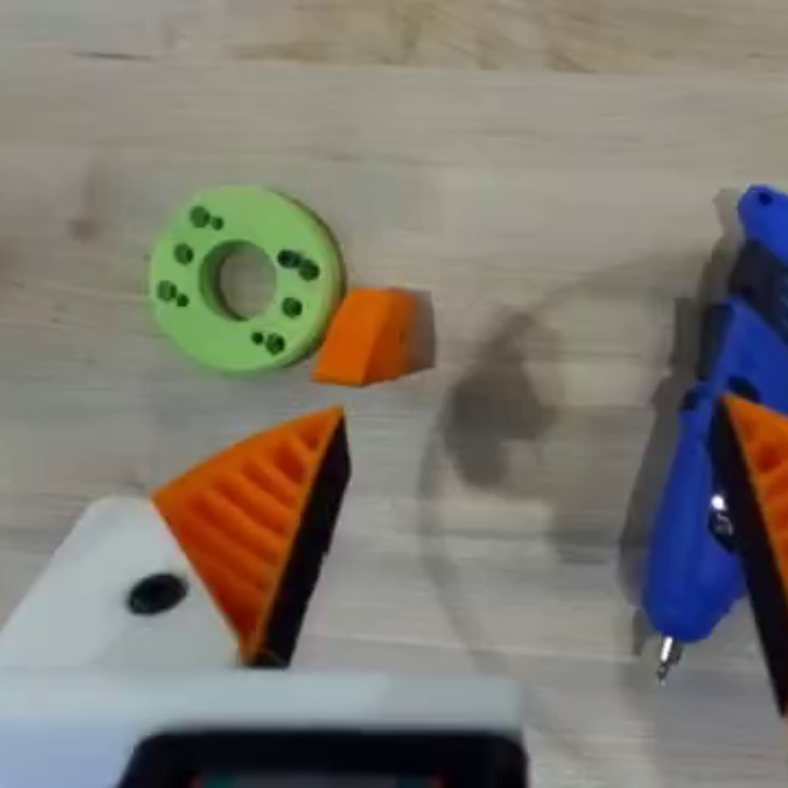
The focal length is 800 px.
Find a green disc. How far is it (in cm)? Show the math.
Pixel: (235, 217)
Opposite edges: (202, 363), (284, 198)
Size in the image = √((284 − 202)² + (363 − 198)²) = 184 px
True size ≈ 8.7 cm
Depth = focal length × true size / size in the image = 800 × 8.7 / 184 = 37.8 cm
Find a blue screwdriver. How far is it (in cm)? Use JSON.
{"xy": [767, 320], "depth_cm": 34.4}
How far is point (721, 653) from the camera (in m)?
0.391
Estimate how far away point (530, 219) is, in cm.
38.4
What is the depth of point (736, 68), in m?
0.374
